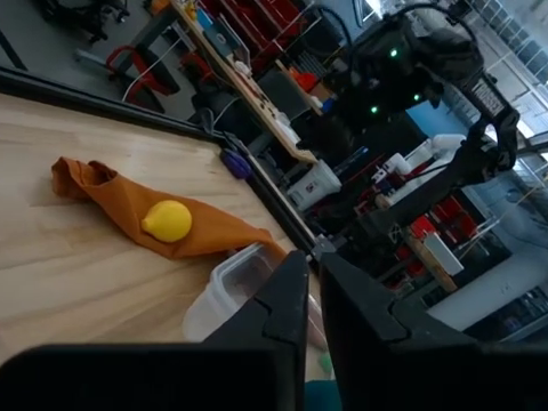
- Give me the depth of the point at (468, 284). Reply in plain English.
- The point at (468, 284) has a depth from the camera of 4.53 m.
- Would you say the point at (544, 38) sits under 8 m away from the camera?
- Yes
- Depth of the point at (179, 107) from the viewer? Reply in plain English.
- The distance from the camera to the point at (179, 107) is 3.22 m.
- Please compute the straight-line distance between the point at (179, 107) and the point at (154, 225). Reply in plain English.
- The point at (154, 225) lies at a distance from the point at (179, 107) of about 3.05 m.
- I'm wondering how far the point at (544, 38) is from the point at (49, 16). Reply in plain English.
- Taking depth into account, the point at (49, 16) and the point at (544, 38) are 4.15 m apart.
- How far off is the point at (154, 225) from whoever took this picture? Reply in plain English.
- Looking through the camera, the point at (154, 225) is about 0.37 m away.
